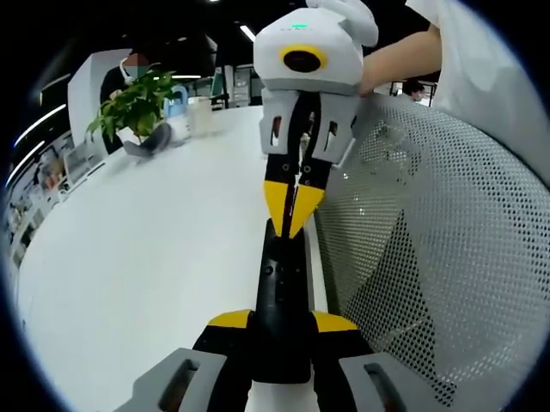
Compared with the point at column 293, row 233, is the point at column 362, row 182 closer to the camera?
A) No
B) Yes
Answer: A
distance from camera to the point at column 137, row 209?
A) 0.227 metres
B) 0.074 metres
C) 0.129 metres
D) 0.042 metres
Answer: A
Is the separation between the point at column 353, row 96 and the camera under 0.054 metres?
A) Yes
B) No
Answer: B
How far does the point at column 168, row 163 lie from the point of view of this shot?
A) 0.788 metres
B) 0.169 metres
C) 0.365 metres
Answer: C
